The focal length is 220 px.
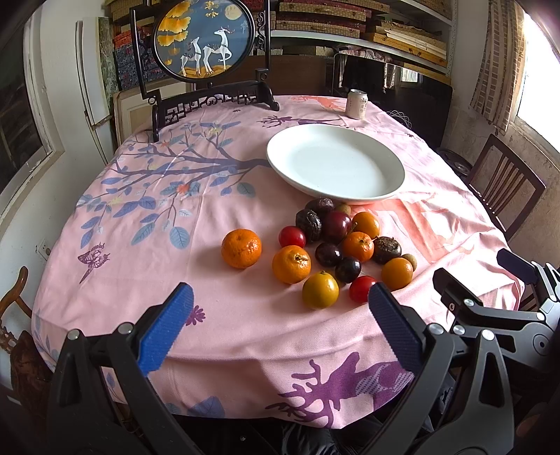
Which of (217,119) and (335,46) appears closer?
(217,119)

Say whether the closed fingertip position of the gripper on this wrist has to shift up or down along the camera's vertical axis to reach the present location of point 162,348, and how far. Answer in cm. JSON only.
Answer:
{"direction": "down", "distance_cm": 1.9}

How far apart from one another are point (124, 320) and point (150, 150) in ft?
1.40

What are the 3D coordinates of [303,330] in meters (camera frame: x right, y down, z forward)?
(0.019, 0.090, 0.163)

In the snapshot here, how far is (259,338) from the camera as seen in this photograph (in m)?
0.18

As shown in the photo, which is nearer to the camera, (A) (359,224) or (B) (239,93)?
(A) (359,224)

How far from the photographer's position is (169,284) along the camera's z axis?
0.22 m

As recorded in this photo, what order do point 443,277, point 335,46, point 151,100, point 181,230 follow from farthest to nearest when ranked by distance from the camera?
point 335,46, point 151,100, point 181,230, point 443,277

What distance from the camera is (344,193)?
0.33 m

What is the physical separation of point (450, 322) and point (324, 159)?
0.34 m

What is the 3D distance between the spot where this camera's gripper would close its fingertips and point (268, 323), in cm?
8.9

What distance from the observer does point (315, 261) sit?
9.63 inches

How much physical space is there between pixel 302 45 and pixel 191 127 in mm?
1129

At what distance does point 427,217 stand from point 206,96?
63.8cm

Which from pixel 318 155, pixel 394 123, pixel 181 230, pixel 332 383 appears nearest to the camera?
pixel 332 383

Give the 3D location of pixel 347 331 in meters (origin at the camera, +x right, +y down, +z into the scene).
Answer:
(0.058, 0.094, 0.161)

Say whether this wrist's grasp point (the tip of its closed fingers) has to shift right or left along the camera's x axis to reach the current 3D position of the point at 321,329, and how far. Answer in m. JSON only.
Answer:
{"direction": "right", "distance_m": 0.034}

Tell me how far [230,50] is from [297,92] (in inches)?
30.60

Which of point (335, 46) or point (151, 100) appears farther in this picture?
point (335, 46)

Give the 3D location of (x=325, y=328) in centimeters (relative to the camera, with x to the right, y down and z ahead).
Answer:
(3.8, 8.9, 16.3)

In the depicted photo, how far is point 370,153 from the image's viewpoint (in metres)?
0.41

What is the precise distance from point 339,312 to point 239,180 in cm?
25.7

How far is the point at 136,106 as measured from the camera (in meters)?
1.04

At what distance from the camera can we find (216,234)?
271 mm

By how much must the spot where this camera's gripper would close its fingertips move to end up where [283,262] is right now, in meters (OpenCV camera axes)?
(0.004, 0.005, 0.081)

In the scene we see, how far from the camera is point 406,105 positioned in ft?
3.68

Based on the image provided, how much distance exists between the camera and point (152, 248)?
24.9 cm
